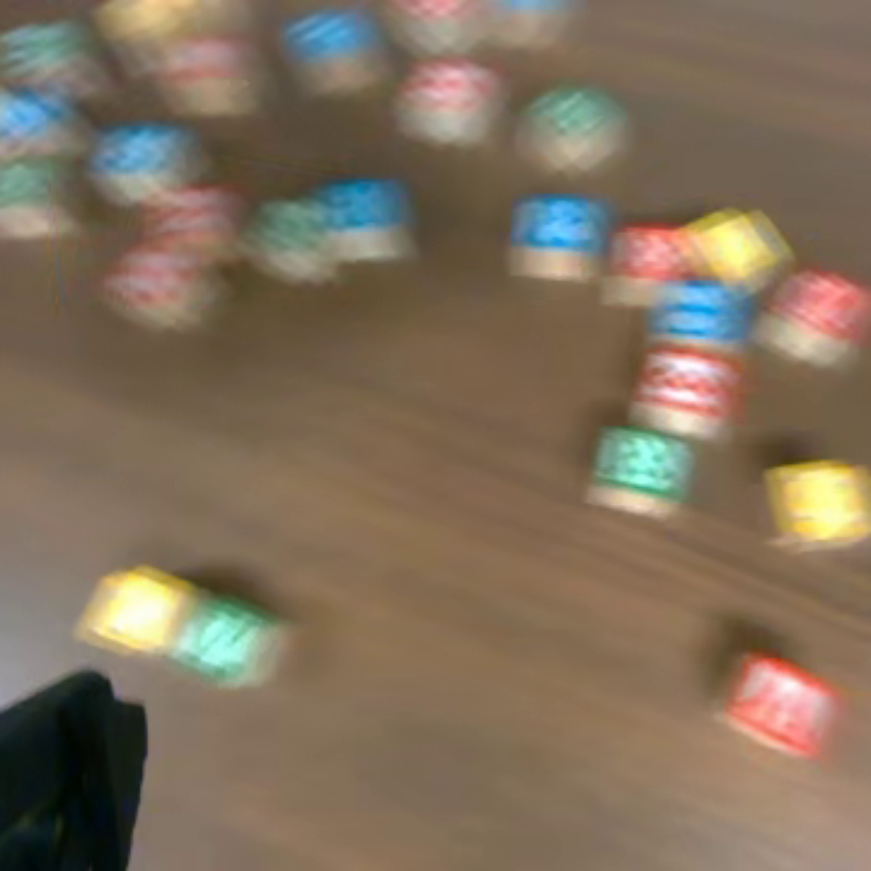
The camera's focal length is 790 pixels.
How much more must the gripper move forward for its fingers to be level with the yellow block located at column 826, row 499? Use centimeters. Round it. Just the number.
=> 24
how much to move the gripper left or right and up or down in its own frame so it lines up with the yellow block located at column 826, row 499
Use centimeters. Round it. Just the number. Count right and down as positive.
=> 14, 10
